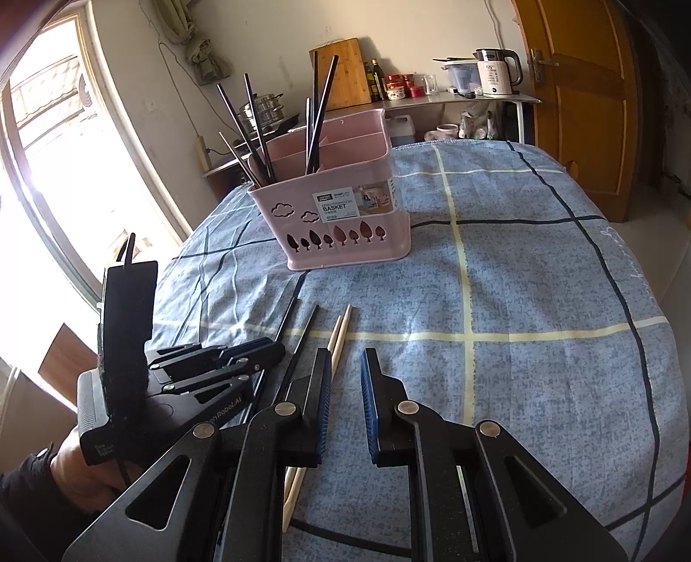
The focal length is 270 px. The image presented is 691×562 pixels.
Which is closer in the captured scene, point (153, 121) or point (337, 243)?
point (337, 243)

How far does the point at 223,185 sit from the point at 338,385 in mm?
1707

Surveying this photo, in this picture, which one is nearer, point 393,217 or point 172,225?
point 393,217

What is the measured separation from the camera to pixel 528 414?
129 millimetres

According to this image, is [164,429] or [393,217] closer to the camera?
[164,429]

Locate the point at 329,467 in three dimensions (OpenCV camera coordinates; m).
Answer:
(-0.009, 0.118, 0.150)

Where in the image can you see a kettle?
(497, 71)

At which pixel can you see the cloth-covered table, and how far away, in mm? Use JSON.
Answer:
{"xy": [540, 302], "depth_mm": 177}

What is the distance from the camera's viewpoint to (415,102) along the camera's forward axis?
95.8cm

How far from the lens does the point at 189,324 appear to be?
0.30 metres

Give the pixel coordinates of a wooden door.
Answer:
(579, 107)

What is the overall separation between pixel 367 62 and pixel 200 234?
4.553 feet

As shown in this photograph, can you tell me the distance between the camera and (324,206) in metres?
0.25

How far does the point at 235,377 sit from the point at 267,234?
0.28 meters

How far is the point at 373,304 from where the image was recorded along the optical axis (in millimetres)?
238

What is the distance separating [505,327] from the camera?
0.583ft

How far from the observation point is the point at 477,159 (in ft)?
1.27

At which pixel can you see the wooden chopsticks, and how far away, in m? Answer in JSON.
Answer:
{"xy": [339, 341], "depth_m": 0.218}

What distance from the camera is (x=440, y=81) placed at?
3.568 ft

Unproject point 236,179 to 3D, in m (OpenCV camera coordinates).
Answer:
(-0.689, -0.713, 1.511)

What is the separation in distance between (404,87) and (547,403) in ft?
5.12
